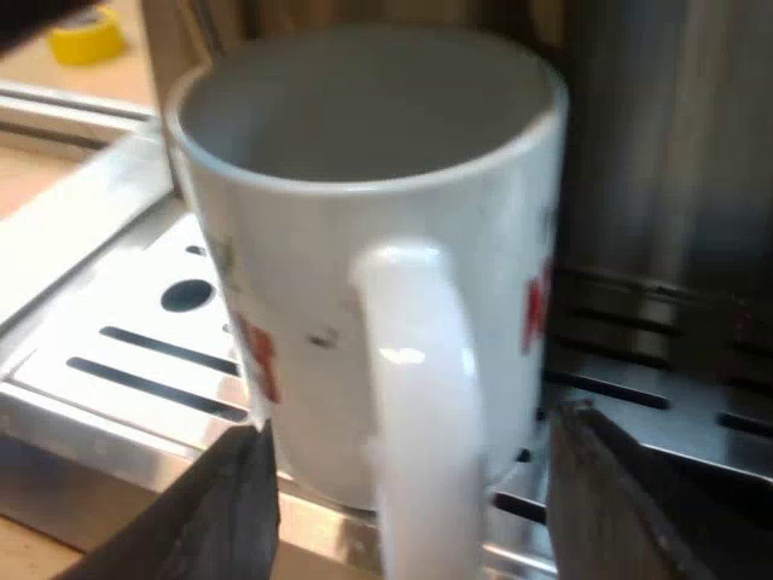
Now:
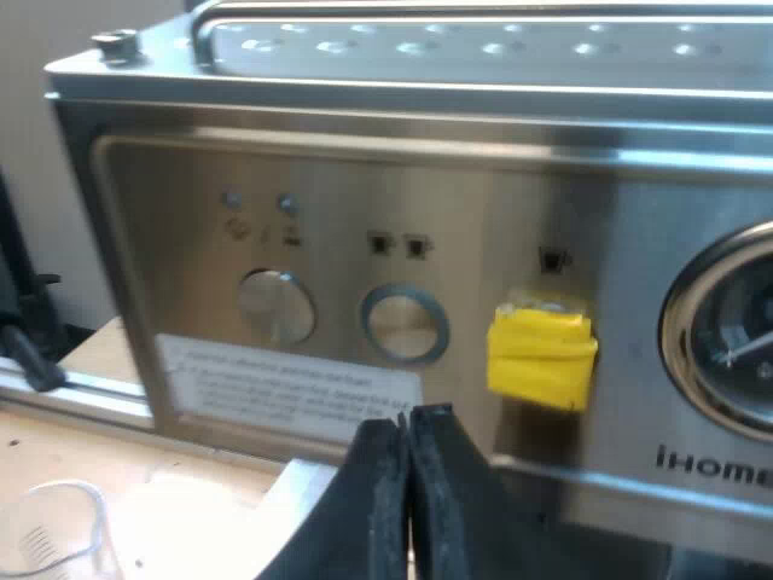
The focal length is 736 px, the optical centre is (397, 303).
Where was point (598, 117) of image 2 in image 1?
out of view
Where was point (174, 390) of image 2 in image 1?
out of view
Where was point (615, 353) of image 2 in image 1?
out of view
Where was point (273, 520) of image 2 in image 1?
[101, 173]
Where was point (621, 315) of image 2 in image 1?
out of view
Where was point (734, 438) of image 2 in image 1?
out of view
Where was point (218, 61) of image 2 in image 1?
out of view
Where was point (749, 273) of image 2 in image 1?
out of view
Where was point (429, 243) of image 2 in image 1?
out of view
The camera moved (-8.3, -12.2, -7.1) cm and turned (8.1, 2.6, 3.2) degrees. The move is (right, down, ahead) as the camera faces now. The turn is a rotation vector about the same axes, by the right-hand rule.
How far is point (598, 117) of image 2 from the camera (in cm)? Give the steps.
In image 1: out of view, so can't triangulate
Estimated depth ≈ 12.6 cm
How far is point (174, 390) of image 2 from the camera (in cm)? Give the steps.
In image 1: out of view, so can't triangulate
Estimated depth ≈ 19.7 cm
